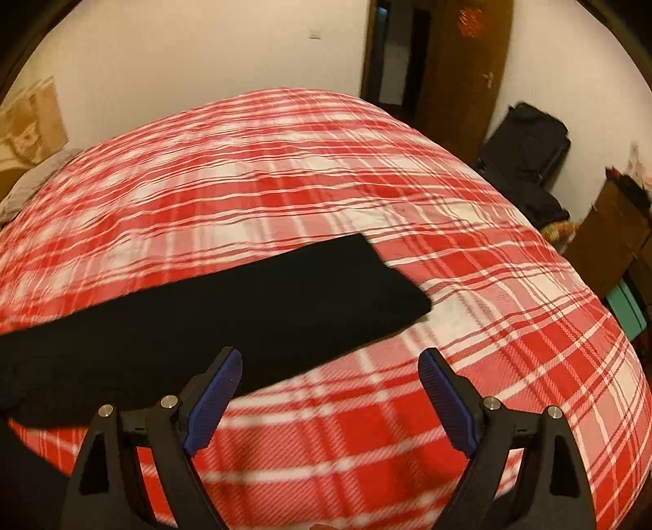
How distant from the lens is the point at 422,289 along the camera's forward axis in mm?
220

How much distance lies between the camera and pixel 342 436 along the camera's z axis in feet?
0.454

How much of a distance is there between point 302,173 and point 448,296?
0.936ft

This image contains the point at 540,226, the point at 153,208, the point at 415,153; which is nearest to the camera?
the point at 153,208

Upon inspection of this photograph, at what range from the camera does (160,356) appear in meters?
0.170

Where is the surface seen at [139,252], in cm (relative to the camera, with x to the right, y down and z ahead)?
(-23.8, -3.5, 24.9)

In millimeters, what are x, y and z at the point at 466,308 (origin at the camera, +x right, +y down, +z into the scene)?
(125, 25, 201)

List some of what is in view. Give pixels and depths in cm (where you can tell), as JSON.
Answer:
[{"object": "dark bag", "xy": [526, 159], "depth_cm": 115.3}, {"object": "door", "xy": [461, 73]}]

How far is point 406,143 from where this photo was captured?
1.655 ft

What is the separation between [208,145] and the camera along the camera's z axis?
464 millimetres

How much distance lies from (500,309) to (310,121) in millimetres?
627

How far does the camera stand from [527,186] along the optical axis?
1.140 metres

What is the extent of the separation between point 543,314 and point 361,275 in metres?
0.199

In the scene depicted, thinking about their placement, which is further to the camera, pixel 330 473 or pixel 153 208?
pixel 153 208

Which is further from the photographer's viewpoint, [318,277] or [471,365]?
[318,277]

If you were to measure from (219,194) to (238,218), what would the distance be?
0.073m

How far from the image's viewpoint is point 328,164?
39.5 cm

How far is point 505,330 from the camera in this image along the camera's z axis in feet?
0.577
